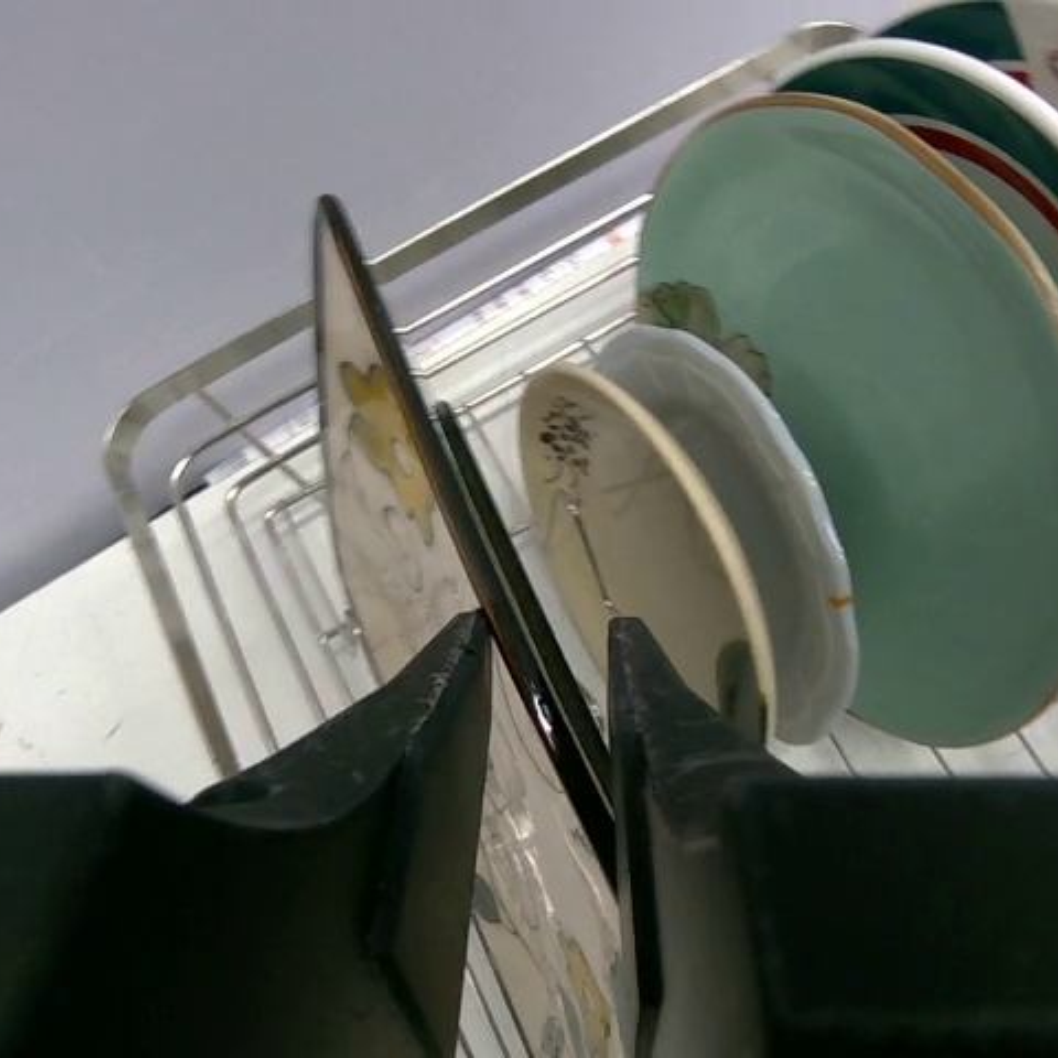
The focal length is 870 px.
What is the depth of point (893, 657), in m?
0.26
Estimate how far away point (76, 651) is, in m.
0.40
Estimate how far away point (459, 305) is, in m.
0.41
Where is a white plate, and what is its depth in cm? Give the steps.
Location: (695, 391)
Edges: (657, 326), (845, 705)
Span in pixels = sqrt((845 - 657)^2 + (705 - 326)^2) = 423 px
Actual span ≈ 12.3 cm
Depth = focal length * actual span / span in pixels = 870 * 12.3 / 423 = 25.3 cm
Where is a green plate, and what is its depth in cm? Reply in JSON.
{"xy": [812, 243], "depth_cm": 23.4}
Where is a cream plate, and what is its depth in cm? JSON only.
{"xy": [622, 541], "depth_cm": 29.5}
